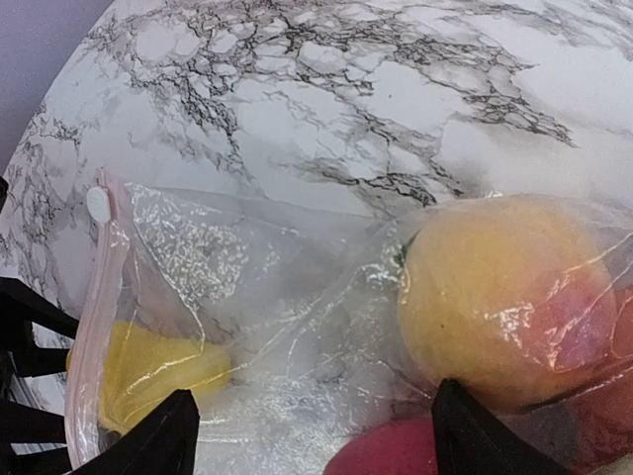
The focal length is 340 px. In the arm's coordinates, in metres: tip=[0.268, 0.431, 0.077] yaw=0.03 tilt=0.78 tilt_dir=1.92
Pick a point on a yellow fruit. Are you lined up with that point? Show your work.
Yellow fruit: pixel (506, 306)
Going straight down, the gripper lands at: (354, 374)
Error right in the image ≈ 0.056 m
Error up in the image ≈ 0.027 m
Image right, in the arm's axes = (cos(yaw), sin(yaw)) = (cos(0.03), sin(0.03)) = (1.000, 0.030)
Image up, in the arm's axes = (-sin(yaw), cos(yaw)) = (-0.030, 1.000)
Move = error right × image right + error up × image up = 0.056 × (1.000, 0.030) + 0.027 × (-0.030, 1.000) = (0.055, 0.029) m
Target = tip + move = (0.268, 0.431) + (0.055, 0.029) = (0.323, 0.460) m
Distance to move = √(0.055² + 0.029²) = 0.062 m
Lined up (within 0.02 m)? 0.062 ≥ 0.02, so no
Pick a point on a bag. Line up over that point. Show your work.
Bag: pixel (311, 327)
Going straight down, the gripper lands at: (354, 374)
Error right in the image ≈ -0.022 m
Error up in the image ≈ 0.025 m
Image right, in the arm's axes = (cos(yaw), sin(yaw)) = (cos(0.03), sin(0.03)) = (1.000, 0.030)
Image up, in the arm's axes = (-sin(yaw), cos(yaw)) = (-0.030, 1.000)
Move = error right × image right + error up × image up = -0.022 × (1.000, 0.030) + 0.025 × (-0.030, 1.000) = (-0.023, 0.024) m
Target = tip + move = (0.268, 0.431) + (-0.023, 0.024) = (0.245, 0.455) m
Distance to move = √((-0.023)² + 0.024²) = 0.033 m
Lined up already (within 0.02 m)? 0.033 ≥ 0.02, so no
